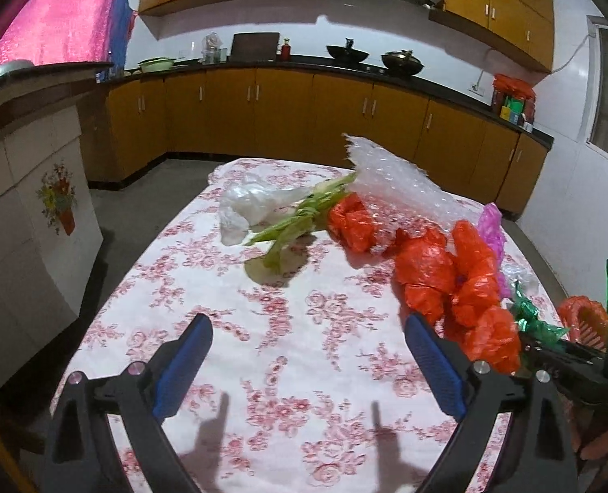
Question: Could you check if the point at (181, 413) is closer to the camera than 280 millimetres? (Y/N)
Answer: Y

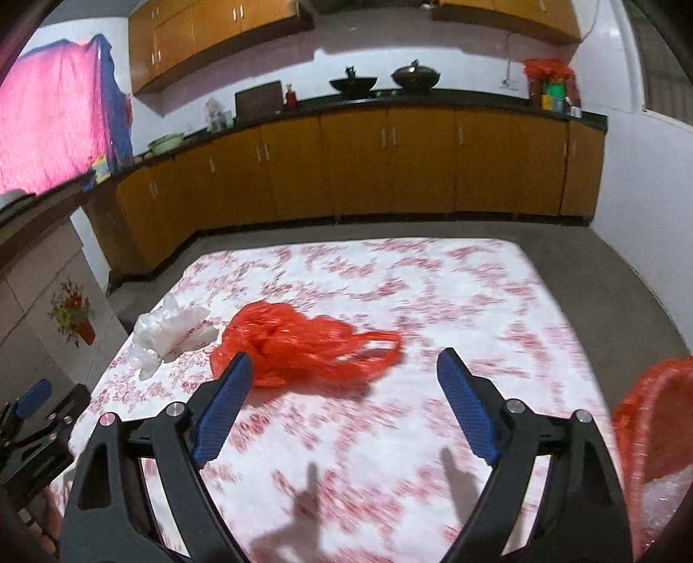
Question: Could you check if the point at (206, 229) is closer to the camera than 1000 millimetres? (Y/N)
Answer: N

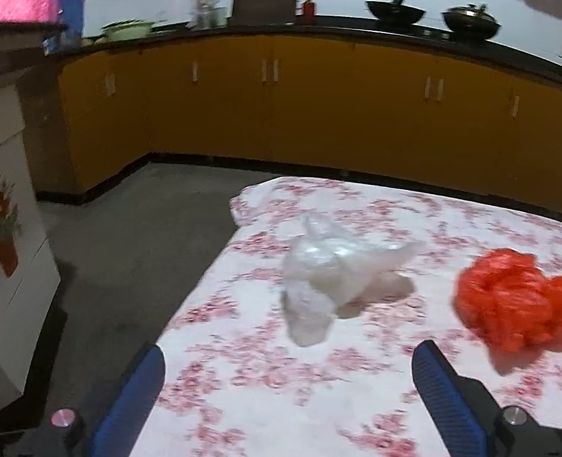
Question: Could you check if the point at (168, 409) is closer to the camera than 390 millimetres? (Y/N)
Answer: Y

